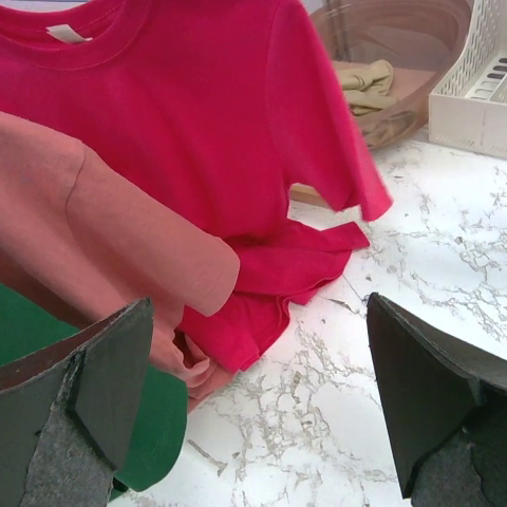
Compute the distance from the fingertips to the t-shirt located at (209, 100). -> Approximately 12.0 in
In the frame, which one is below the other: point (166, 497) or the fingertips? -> Point (166, 497)
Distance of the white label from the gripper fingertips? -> Approximately 14.2 in
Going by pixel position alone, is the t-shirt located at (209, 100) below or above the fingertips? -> Above
